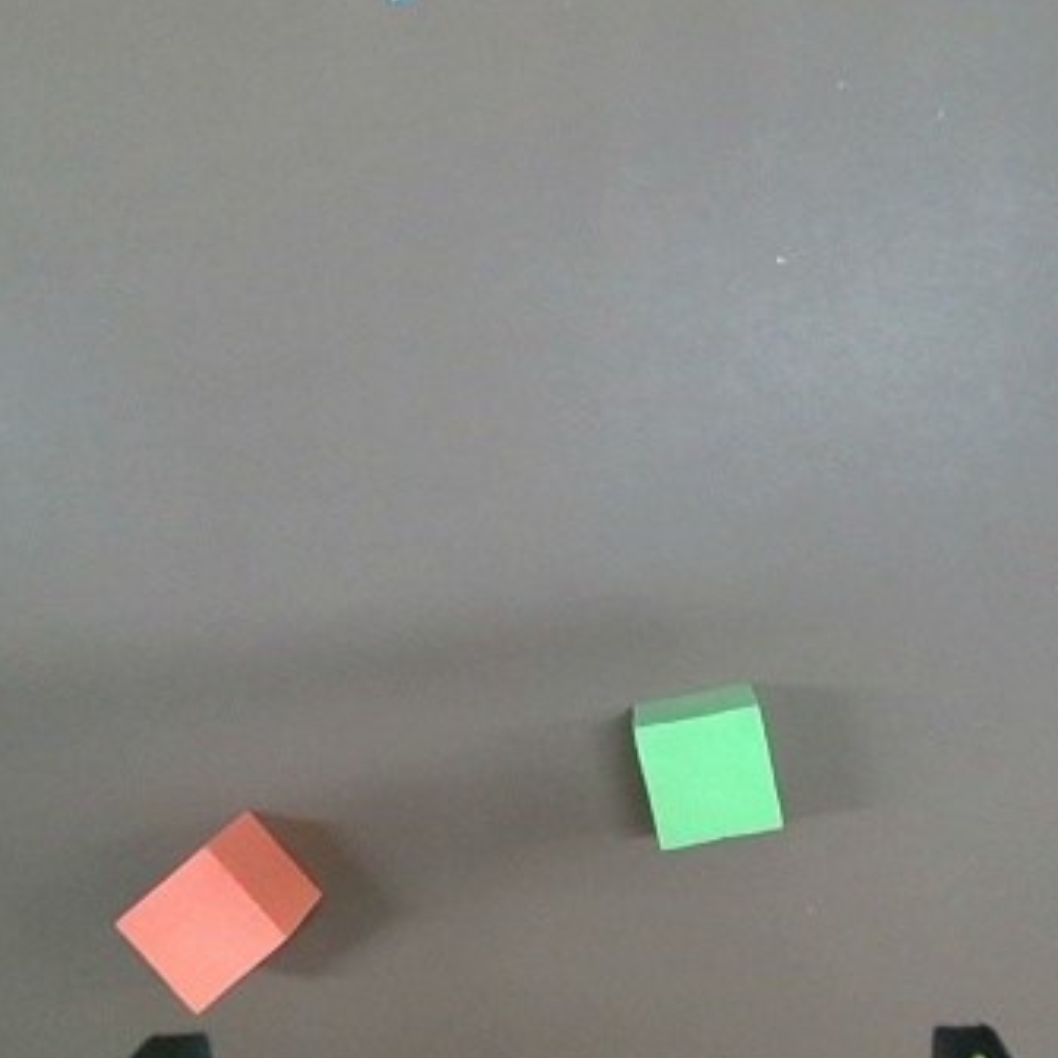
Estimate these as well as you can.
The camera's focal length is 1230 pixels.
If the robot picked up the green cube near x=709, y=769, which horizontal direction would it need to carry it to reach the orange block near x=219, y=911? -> left
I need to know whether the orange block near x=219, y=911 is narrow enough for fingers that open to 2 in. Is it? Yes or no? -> no
